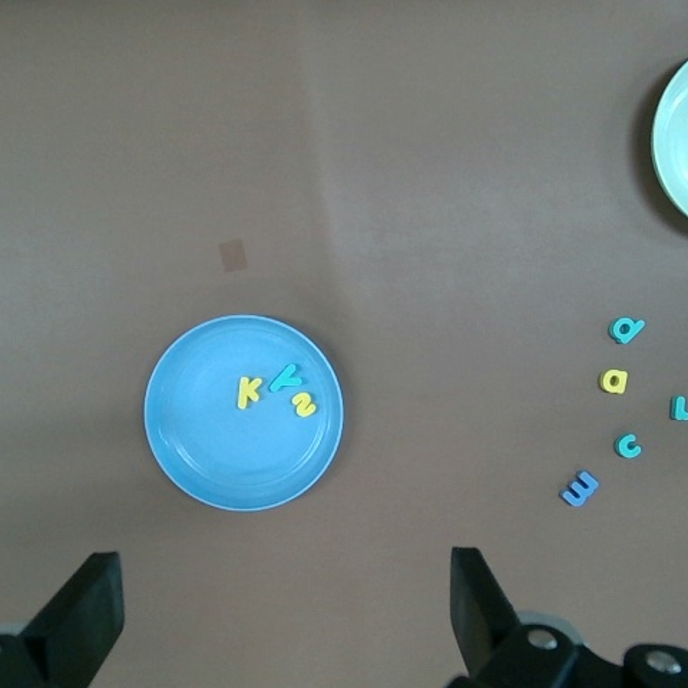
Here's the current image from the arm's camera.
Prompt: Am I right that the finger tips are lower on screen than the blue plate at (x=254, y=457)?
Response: Yep.

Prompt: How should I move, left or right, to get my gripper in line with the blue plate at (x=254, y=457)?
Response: Left, that's it.

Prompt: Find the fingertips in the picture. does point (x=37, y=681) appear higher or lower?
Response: Point (x=37, y=681) is lower in the picture.

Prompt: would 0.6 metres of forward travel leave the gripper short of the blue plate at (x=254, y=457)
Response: nope

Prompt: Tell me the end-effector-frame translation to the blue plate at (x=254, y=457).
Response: It's 0.063 metres left, 0.085 metres down and 0.404 metres forward.

